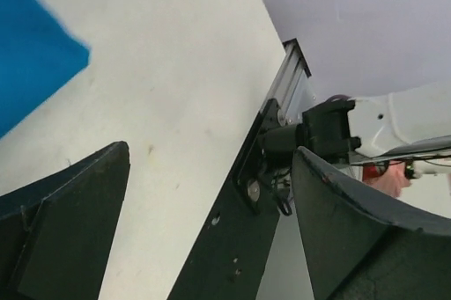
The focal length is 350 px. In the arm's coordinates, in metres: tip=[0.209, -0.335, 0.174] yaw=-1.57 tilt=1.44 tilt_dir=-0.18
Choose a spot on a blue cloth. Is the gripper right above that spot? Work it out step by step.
Blue cloth: at (7, 55)
Where the gripper would land: (29, 195)
Offset right in the picture ≈ -0.045 m
Offset up in the picture ≈ 0.082 m
Picture right, in the arm's axes = (cos(yaw), sin(yaw)) = (cos(-1.57), sin(-1.57)) = (0.001, -1.000)
Picture up, in the arm's axes = (-sin(yaw), cos(yaw)) = (1.000, 0.001)
Move = offset right × picture right + offset up × picture up = -0.045 × (0.001, -1.000) + 0.082 × (1.000, 0.001) = (0.082, 0.045) m
New position = tip + move = (0.209, -0.335) + (0.082, 0.045) = (0.291, -0.290) m
Distance to move = √(0.082² + 0.045²) = 0.094 m
Lined up (within 0.02 m)? 0.094 ≥ 0.02, so no
